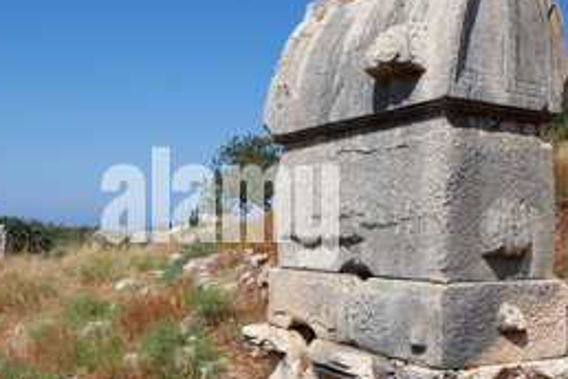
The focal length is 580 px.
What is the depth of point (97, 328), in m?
6.793
